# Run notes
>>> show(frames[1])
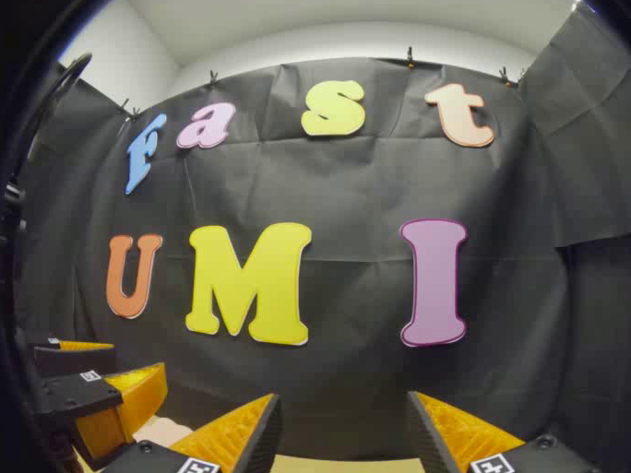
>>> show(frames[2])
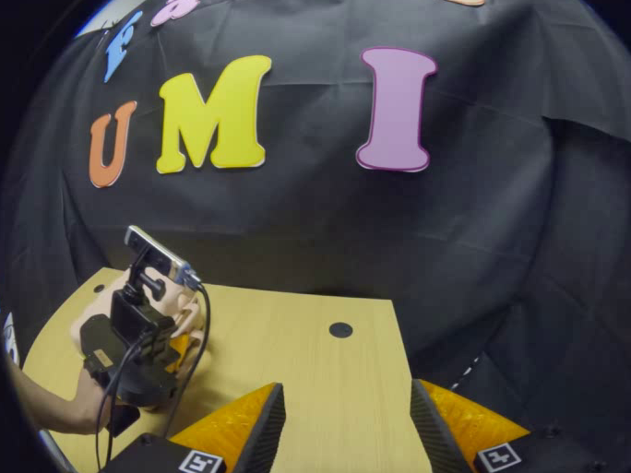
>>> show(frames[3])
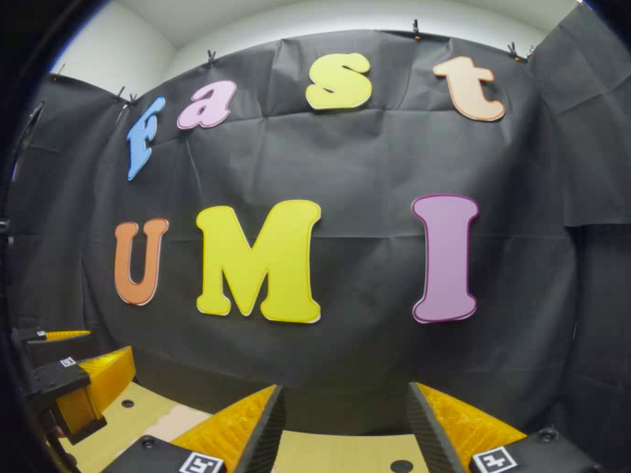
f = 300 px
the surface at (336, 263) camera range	70.2 centimeters
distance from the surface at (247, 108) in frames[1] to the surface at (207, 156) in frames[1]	22.8 centimeters
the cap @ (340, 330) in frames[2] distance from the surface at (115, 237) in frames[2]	77.5 centimeters
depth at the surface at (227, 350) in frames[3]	74.6 centimeters
